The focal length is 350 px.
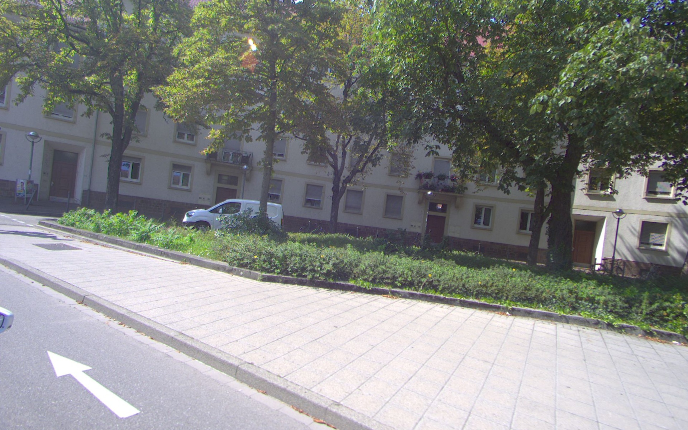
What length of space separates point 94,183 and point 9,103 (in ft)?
18.4

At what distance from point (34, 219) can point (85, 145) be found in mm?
9805

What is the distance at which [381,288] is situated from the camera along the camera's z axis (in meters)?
6.46

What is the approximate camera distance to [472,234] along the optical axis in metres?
25.2

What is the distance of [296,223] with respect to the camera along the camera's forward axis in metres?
25.9

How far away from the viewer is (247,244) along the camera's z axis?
7.16 meters

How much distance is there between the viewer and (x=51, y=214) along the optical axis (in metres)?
16.5

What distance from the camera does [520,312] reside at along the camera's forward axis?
6100mm

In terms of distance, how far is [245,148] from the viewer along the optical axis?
25131mm

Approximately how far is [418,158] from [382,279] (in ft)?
66.9

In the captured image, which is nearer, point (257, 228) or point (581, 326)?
point (581, 326)

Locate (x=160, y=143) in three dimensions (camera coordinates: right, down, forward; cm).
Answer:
(-1225, -515, 2339)

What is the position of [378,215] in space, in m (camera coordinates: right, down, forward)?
(2.43, -0.62, 26.20)

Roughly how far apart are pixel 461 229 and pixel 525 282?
19281 millimetres

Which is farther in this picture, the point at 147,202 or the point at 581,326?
the point at 147,202

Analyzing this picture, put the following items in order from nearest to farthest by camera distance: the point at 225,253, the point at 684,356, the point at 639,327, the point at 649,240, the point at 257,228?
the point at 684,356 < the point at 639,327 < the point at 225,253 < the point at 257,228 < the point at 649,240

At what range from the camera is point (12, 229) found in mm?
10664

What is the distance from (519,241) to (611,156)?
19.4 m

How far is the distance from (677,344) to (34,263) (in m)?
10.7

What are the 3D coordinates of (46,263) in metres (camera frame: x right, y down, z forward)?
(-5.45, 0.69, 6.43)

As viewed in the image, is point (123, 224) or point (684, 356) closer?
point (684, 356)

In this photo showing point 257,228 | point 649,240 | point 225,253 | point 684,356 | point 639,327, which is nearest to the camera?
point 684,356

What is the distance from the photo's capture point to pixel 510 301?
6.39 metres
